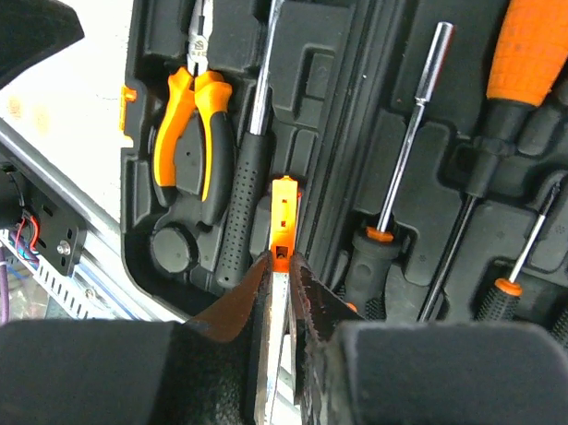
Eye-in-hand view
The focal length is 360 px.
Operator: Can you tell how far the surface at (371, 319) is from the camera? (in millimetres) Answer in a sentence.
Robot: The camera sees the surface at (371, 319) at a depth of 194 mm.
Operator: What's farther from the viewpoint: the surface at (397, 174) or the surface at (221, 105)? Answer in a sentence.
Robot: In this photo, of the surface at (397, 174) and the surface at (221, 105), the more distant one is the surface at (221, 105).
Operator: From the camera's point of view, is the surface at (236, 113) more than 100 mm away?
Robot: Yes.
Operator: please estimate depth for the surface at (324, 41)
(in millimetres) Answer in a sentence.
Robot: The distance from the camera to the surface at (324, 41) is 178 mm.
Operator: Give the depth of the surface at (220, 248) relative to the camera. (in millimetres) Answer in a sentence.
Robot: The surface at (220, 248) is at a depth of 242 mm.
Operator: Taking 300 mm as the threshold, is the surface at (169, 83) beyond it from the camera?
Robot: No.
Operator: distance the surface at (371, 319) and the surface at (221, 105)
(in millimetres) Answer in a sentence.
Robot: Taking depth into account, the surface at (371, 319) and the surface at (221, 105) are 150 mm apart.
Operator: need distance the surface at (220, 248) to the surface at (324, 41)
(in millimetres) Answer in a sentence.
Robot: In the real scene, the surface at (220, 248) and the surface at (324, 41) are separated by 141 mm, point to point.
